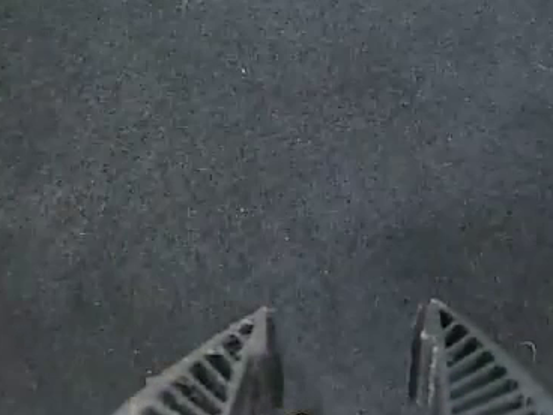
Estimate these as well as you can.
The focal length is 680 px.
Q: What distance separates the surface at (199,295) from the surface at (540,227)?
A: ~9.2 centimetres
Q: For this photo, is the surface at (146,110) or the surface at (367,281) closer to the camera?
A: the surface at (367,281)
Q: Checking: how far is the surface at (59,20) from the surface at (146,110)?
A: ~4.7 centimetres
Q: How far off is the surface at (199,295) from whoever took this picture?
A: ~18.8 centimetres
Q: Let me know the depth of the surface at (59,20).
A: ~22.9 centimetres
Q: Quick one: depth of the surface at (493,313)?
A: ~16.7 centimetres
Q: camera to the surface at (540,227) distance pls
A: ~17.2 centimetres
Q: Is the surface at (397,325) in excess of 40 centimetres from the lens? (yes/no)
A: no
